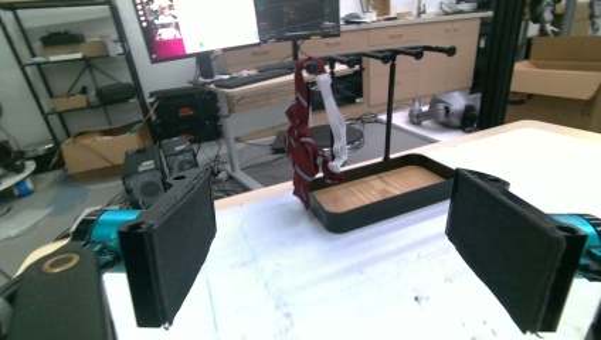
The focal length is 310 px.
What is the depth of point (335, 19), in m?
1.88
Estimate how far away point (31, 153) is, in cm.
239.6
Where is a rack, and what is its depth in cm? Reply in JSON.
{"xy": [36, 67], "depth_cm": 245.0}
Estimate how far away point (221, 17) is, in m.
1.58
